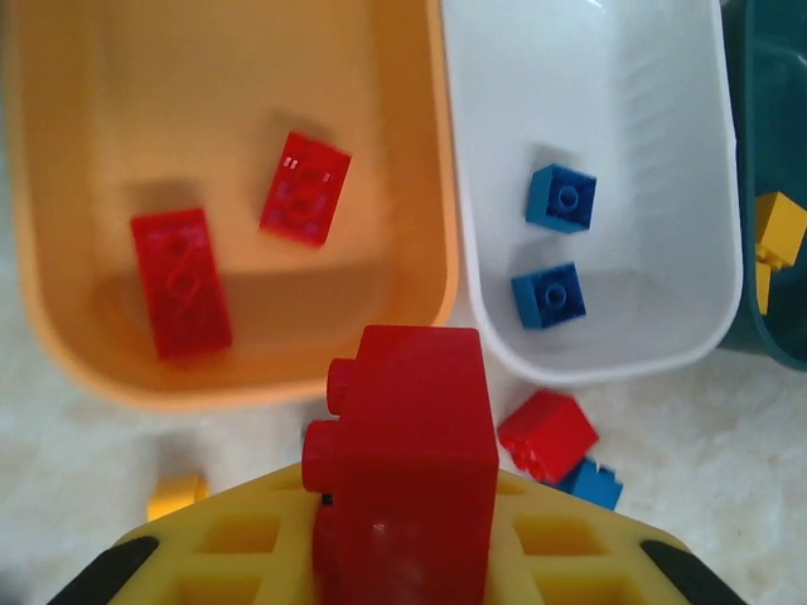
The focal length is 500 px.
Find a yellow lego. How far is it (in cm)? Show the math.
Position in the image: (779, 217)
Opposite edges: (780, 269), (782, 193)
Apparent size = √((782 - 780)² + (269 - 193)²) = 76 px
Physical size ≈ 4.9 cm
Depth = focal length · physical size / apparent size = 500 · 4.9 / 76 = 32.2 cm
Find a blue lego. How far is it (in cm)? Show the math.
Position in the image: (561, 192)
Opposite edges: (530, 191), (592, 206)
Apparent size = √((592 - 530)² + (206 - 191)²) = 64 px
Physical size ≈ 3.7 cm
Depth = focal length · physical size / apparent size = 500 · 3.7 / 64 = 28.9 cm
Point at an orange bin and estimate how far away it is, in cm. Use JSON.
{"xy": [153, 106], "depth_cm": 23.7}
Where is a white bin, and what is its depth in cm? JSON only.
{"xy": [609, 88], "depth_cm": 31.6}
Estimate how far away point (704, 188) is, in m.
0.274
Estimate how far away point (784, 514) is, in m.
0.362
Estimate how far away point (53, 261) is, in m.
0.182
